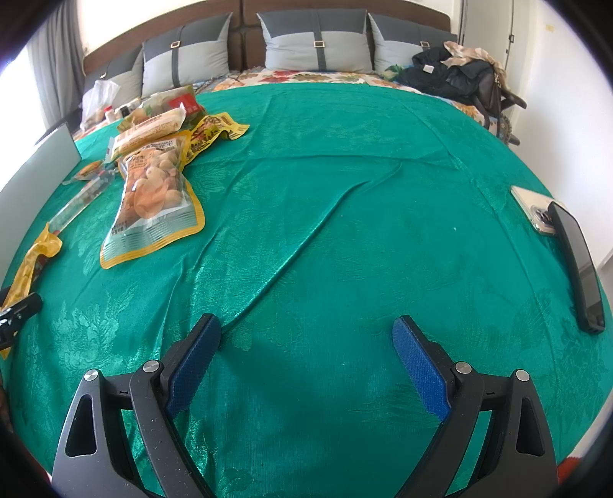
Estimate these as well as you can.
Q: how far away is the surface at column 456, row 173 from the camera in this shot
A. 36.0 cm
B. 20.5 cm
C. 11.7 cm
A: B
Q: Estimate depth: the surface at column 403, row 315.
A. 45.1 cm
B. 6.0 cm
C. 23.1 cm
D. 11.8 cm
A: D
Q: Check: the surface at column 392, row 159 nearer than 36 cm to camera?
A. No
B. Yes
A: B
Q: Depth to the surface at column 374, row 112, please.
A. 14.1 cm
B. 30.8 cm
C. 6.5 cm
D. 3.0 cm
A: B
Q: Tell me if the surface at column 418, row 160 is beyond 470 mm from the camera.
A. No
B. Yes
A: A
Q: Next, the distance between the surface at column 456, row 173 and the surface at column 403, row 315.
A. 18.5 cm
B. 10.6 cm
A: A
